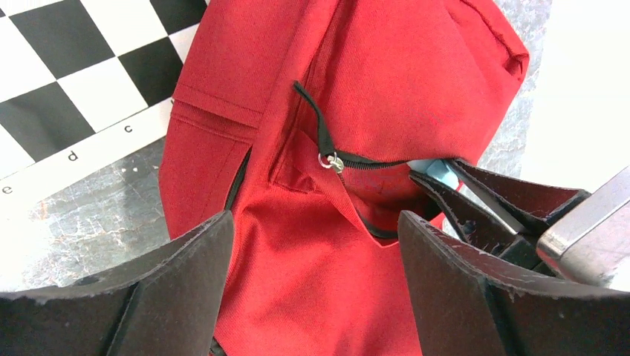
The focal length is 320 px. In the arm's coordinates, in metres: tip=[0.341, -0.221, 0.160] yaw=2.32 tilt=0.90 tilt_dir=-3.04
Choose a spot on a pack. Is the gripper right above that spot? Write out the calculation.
Pack: at (335, 89)
Spot straight below the gripper: (256, 193)
Offset right in the image ≈ 0.042 m
Offset up in the image ≈ 0.062 m
Image right, in the arm's axes = (cos(yaw), sin(yaw)) = (cos(2.32), sin(2.32)) = (-0.681, 0.732)
Image up, in the arm's axes = (-sin(yaw), cos(yaw)) = (-0.732, -0.681)
Move = offset right × image right + offset up × image up = 0.042 × (-0.681, 0.732) + 0.062 × (-0.732, -0.681) = (-0.074, -0.011) m
New position = tip + move = (0.341, -0.221) + (-0.074, -0.011) = (0.267, -0.232) m
Distance to move = √((-0.074)² + (-0.011)²) = 0.075 m
Lined up (within 0.02 m)? 0.075 ≥ 0.02, so no
